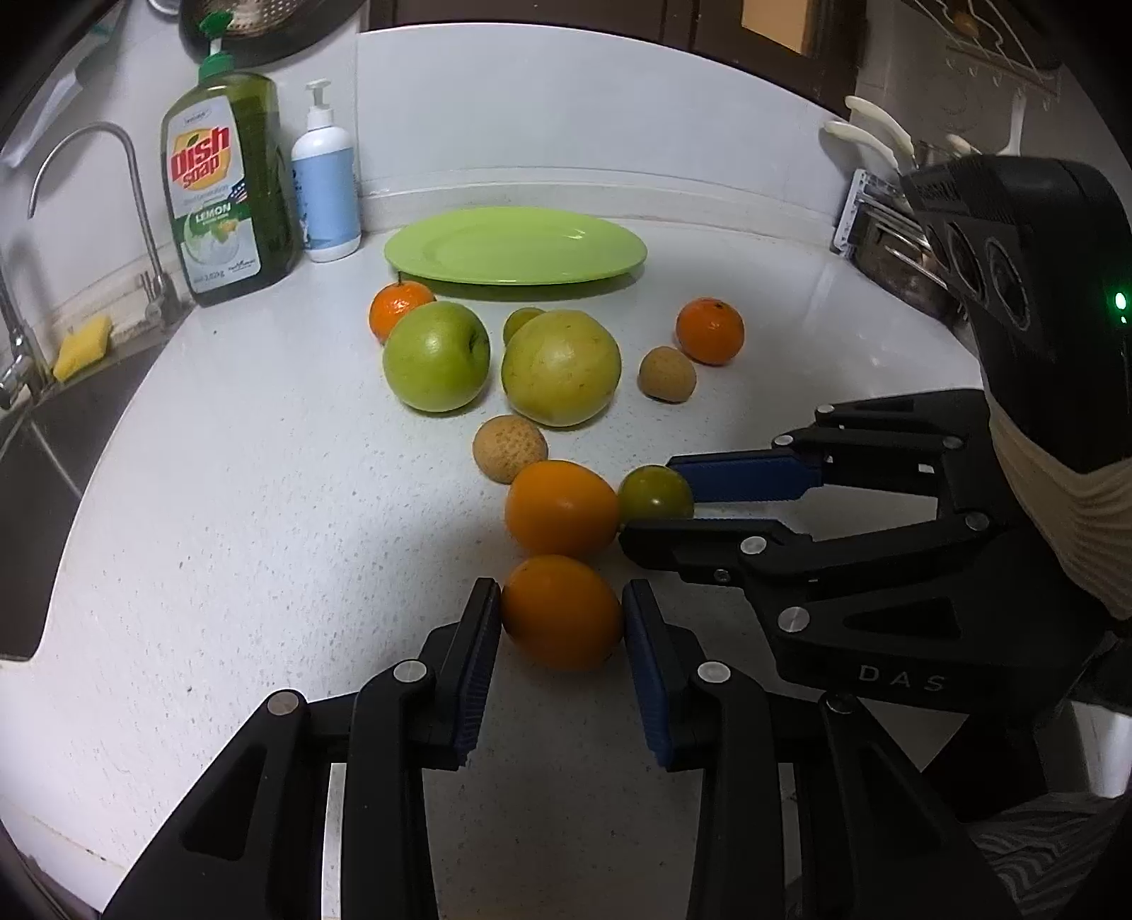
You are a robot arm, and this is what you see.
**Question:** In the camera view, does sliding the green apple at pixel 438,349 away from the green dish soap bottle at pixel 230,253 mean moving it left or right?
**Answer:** right

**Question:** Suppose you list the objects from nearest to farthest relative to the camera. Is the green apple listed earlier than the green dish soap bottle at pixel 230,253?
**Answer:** yes

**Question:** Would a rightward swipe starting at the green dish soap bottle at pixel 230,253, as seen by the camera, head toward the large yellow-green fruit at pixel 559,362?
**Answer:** yes

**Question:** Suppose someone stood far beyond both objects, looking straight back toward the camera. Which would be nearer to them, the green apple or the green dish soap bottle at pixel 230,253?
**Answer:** the green dish soap bottle

